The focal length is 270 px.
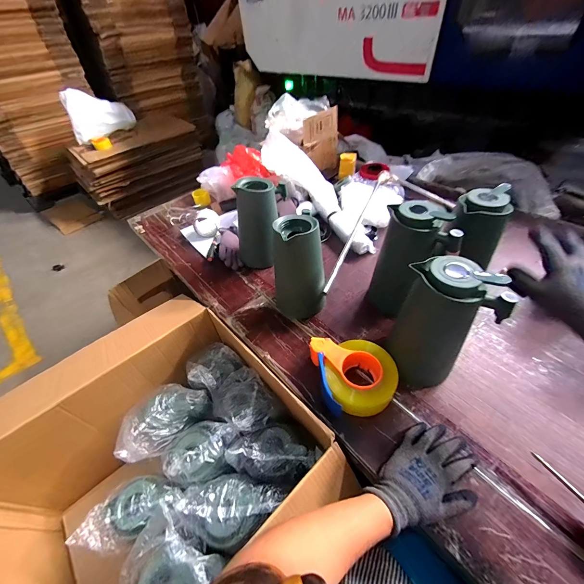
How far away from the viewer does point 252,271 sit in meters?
0.84

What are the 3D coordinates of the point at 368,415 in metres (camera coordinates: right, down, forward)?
(0.145, 0.234, 0.519)

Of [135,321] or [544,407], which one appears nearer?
[544,407]

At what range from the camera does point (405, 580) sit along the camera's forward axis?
413 millimetres

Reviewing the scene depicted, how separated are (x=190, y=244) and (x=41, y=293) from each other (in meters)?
1.59

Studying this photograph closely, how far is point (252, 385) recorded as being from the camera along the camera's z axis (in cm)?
64.7

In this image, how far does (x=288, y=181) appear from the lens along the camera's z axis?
0.94 meters

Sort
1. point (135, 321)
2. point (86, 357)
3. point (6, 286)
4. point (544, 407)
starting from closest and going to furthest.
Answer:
point (544, 407), point (86, 357), point (135, 321), point (6, 286)

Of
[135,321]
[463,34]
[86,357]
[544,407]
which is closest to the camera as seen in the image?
[544,407]

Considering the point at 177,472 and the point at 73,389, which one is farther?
the point at 73,389

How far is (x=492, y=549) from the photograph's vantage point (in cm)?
38.5

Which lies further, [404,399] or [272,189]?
[272,189]

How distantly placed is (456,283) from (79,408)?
79.6cm

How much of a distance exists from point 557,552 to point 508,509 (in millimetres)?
63

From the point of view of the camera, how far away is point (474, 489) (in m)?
0.43

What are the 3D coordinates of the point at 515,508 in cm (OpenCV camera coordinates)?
(33.9, 32.8, 41.5)

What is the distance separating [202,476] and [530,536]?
1.770 feet

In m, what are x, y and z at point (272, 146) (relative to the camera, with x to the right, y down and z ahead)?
(-0.071, -0.515, 0.970)

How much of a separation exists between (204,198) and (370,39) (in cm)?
193.9

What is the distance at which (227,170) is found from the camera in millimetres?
1078

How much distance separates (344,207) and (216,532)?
92.4 cm

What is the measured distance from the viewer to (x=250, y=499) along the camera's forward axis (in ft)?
1.63

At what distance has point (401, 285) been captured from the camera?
2.089 ft
